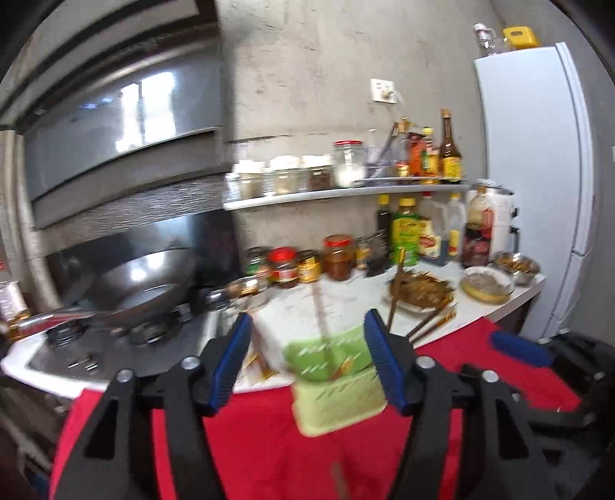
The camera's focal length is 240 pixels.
Prompt: What distance is the spot at pixel (470, 313) from the camera at? I need it in centimeters. Digits only.
Response: 50

Prompt: Length of the straight line joining the spot at pixel (470, 313) and the spot at pixel (199, 295)? I need it in centimeters. Digits only.
Response: 79

Prompt: What is the distance between the spot at pixel (390, 169) and the spot at pixel (424, 296), measured point to point? I need it in centimeters. Digits only.
Response: 38

Prompt: For the spot at pixel (390, 169) and the spot at pixel (346, 212), which is farther from the camera?
Response: spot at pixel (346, 212)

Prompt: Depth reading at the spot at pixel (257, 372)? I need it in centimeters. Digits only.
Response: 42

Prompt: How far from the camera would you say the spot at pixel (199, 295) is? I need it in centimeters. Digits only.
Response: 70

Prompt: camera to the spot at pixel (424, 296) distance pls
I need it in centimeters. Digits only.
Response: 56

